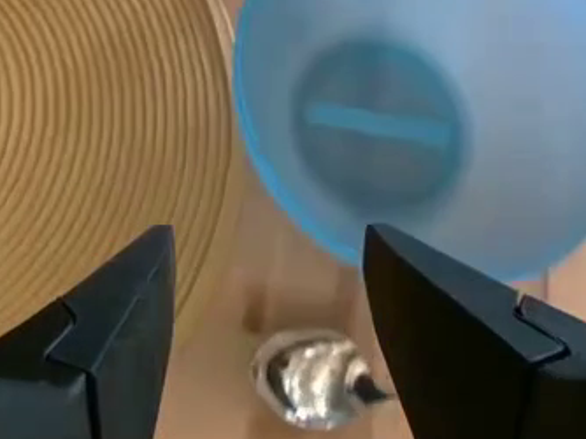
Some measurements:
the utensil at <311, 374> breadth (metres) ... 0.045
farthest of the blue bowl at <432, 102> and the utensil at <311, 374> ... blue bowl
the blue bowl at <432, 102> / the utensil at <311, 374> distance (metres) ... 0.153
